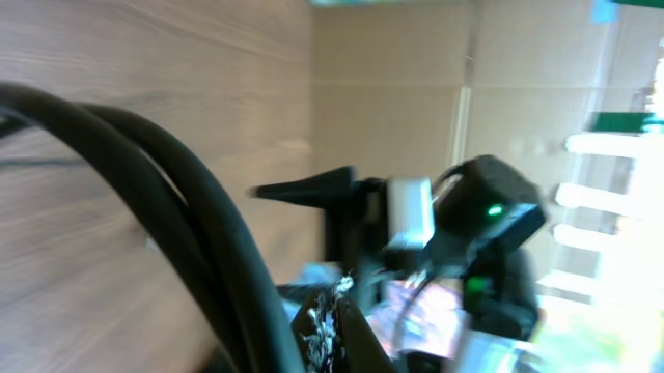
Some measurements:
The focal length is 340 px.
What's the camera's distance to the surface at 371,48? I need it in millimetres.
940 mm
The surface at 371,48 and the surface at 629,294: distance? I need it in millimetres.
978 mm
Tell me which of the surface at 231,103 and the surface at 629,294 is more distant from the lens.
the surface at 629,294
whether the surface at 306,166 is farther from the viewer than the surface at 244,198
yep
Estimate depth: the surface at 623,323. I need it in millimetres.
933 mm
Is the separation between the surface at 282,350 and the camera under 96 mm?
yep
